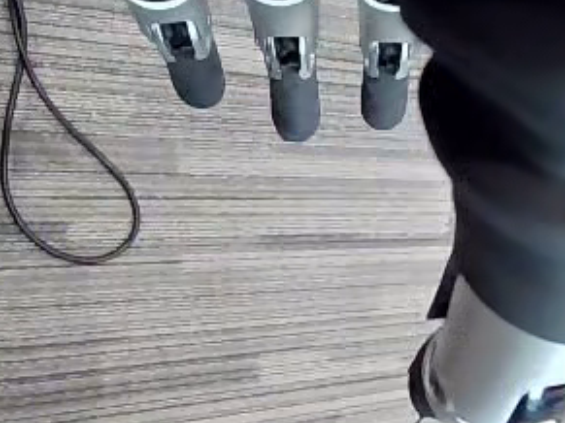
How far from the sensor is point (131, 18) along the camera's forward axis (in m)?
0.584

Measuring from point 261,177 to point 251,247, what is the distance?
74mm

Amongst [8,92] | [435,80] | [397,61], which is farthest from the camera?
[8,92]

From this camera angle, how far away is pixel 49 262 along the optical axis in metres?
0.568

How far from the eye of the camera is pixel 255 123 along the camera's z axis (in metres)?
0.622

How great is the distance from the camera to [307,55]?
179 mm

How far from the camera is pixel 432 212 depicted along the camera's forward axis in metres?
0.689

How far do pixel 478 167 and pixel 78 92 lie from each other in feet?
1.821

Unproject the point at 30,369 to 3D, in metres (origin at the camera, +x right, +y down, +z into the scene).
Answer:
(-0.223, 0.142, 0.563)

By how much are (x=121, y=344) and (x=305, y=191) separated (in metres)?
0.237

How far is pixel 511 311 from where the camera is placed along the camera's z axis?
0.282ft

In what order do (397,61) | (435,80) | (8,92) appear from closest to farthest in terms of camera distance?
(435,80)
(397,61)
(8,92)

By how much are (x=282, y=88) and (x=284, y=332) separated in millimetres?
469

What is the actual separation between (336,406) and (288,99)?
1.702 ft

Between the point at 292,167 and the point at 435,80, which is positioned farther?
the point at 292,167

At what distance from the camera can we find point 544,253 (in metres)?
0.070

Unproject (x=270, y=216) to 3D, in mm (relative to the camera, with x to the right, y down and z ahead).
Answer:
(-11, 6, 628)

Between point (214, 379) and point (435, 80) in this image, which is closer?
point (435, 80)

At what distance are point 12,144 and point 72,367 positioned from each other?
0.684 ft

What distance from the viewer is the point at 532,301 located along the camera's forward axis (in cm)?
8.0

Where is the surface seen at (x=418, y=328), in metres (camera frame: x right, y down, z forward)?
(0.161, 0.141, 0.683)

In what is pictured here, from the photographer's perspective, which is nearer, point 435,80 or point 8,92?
point 435,80

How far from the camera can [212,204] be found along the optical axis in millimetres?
609
